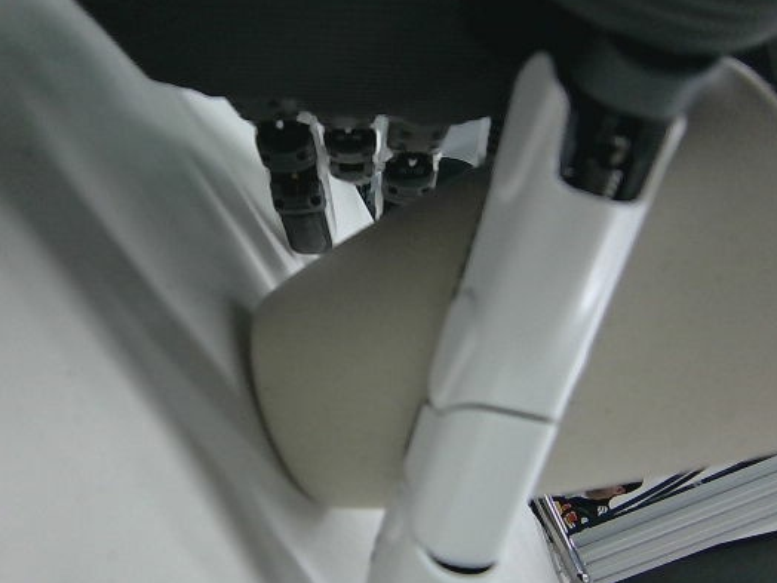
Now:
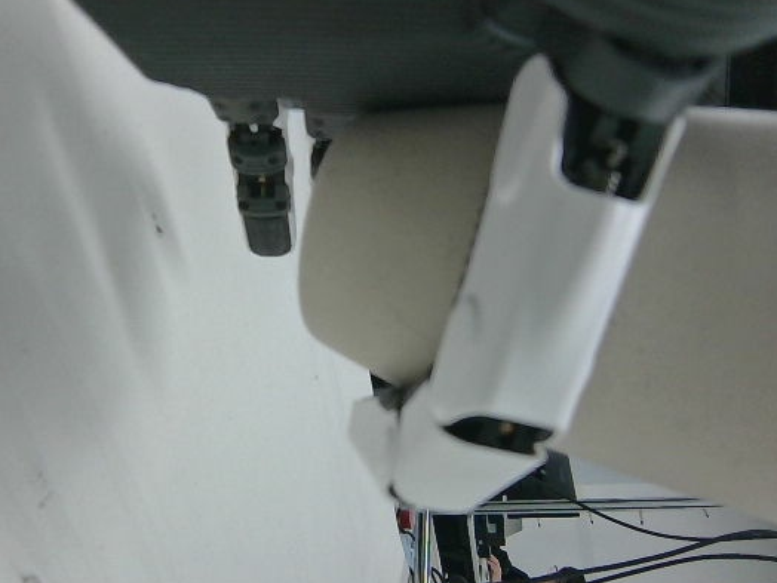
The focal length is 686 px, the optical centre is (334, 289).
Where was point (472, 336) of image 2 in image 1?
moved
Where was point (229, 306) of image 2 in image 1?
hidden
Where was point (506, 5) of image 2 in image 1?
on the gripper
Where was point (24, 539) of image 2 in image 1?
out of view
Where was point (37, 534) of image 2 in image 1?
out of view
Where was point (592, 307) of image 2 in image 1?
moved
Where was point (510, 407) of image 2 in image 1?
moved
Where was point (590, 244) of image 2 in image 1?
moved
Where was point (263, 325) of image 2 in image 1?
hidden
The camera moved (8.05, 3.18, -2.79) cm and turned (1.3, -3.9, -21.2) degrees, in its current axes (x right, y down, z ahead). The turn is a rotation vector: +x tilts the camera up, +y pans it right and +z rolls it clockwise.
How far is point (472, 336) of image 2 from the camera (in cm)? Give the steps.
In image 1: it moved, so can't triangulate
Depth ≈ 8.3 cm
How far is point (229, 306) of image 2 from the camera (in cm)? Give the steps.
In image 1: hidden, so can't triangulate
Depth ≈ 34.1 cm
